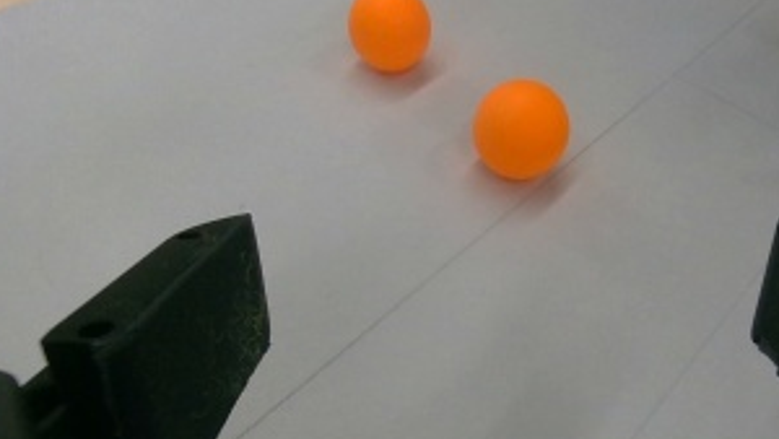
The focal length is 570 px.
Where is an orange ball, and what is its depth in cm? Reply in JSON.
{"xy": [388, 14], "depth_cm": 25.8}
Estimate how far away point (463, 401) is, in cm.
18.8
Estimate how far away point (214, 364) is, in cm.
8.0
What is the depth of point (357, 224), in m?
0.23
